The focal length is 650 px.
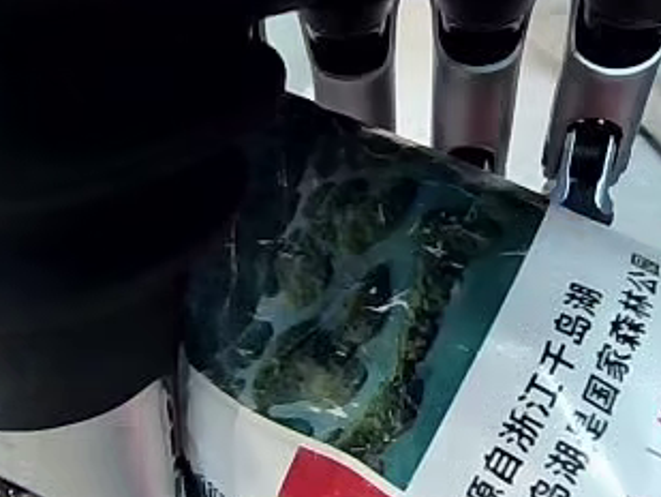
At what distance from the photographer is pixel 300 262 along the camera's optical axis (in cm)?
8.3

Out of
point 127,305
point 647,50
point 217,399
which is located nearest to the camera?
point 127,305

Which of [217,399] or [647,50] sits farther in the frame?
[647,50]

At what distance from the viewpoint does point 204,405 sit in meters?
0.082

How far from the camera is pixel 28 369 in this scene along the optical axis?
62 mm

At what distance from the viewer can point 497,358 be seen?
73mm

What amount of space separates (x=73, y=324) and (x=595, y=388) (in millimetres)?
56

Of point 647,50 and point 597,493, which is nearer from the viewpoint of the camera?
point 597,493

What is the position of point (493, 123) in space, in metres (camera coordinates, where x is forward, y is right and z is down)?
(0.140, 0.035, -0.027)

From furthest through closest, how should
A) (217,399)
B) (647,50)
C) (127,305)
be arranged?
1. (647,50)
2. (217,399)
3. (127,305)

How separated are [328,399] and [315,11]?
0.246ft

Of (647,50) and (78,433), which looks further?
(647,50)

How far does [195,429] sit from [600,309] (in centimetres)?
5.3

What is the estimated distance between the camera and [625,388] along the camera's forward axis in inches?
2.81

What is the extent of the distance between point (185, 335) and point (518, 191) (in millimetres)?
47

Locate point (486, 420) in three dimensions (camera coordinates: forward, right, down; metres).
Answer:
(0.072, 0.018, 0.020)

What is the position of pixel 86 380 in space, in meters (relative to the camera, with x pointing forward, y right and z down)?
(0.065, -0.024, 0.013)

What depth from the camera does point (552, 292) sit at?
0.248 feet

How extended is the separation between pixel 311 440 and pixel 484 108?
3.42 inches

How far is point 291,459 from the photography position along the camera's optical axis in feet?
0.255

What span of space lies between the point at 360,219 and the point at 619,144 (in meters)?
0.075

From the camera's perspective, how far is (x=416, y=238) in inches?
3.18

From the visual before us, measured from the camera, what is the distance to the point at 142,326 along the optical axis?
0.066 meters
